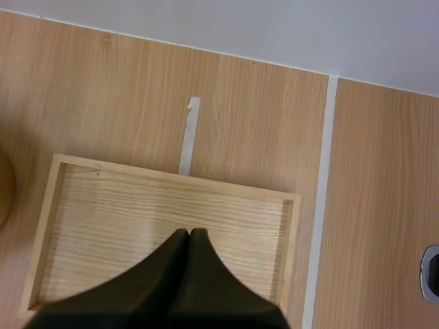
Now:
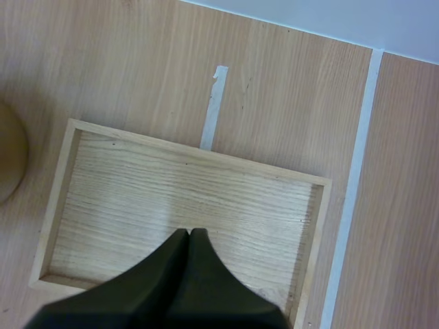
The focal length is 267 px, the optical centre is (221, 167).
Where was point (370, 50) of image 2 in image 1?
[327, 76]
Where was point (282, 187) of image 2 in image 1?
[257, 204]
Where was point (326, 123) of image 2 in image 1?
[293, 144]
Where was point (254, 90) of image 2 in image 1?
[225, 118]
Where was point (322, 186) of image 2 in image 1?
[292, 202]
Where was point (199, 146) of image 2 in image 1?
[178, 171]
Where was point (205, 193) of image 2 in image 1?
[185, 215]
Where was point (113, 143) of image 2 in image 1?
[97, 173]
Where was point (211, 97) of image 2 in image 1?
[187, 126]
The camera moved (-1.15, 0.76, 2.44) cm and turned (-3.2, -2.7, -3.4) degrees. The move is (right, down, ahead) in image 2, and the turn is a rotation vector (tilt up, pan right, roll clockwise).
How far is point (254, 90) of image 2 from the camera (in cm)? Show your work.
Match in image 1: (225, 118)
Lens distortion: small
Without the rotation = (225, 118) rotated by (3.2, 2.7, 3.4) degrees = (241, 103)
Disparity in x = 241 − 254 = -13 px
Pixels from centre = 241 − 221 = 20 px
Depth = (focal length × move right − pixels from centre × move ahead) ÷ disparity = (267 × (-1.15) − 20 × 2.44) ÷ (-13) = (-307.05 − 48.8) ÷ (-13) = -355.85 ÷ (-13) = 27.4 cm
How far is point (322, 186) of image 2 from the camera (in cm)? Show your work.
Match in image 1: (292, 202)
Lens distortion: small
Without the rotation = (292, 202) rotated by (3.2, 2.7, 3.4) degrees = (303, 192)
Disparity in x = 303 − 322 = -19 px
Pixels from centre = 303 − 221 = 82 px
Depth = (focal length × move right − pixels from centre × move ahead) ÷ disparity = (267 × (-1.15) − 82 × 2.44) ÷ (-19) = (-307.05 − 200.08) ÷ (-19) = -507.13 ÷ (-19) = 26.7 cm
